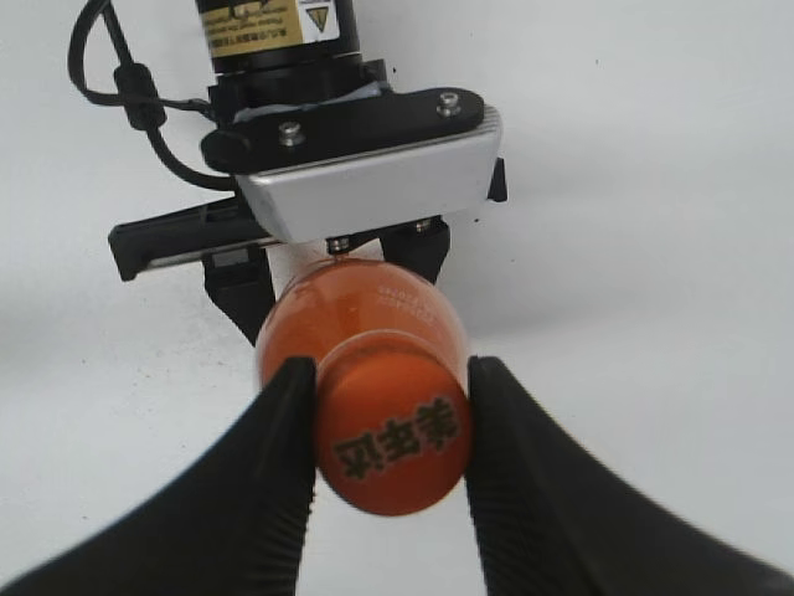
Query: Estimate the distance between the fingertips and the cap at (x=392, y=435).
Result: Around 2.0 centimeters to the cap at (x=392, y=435).
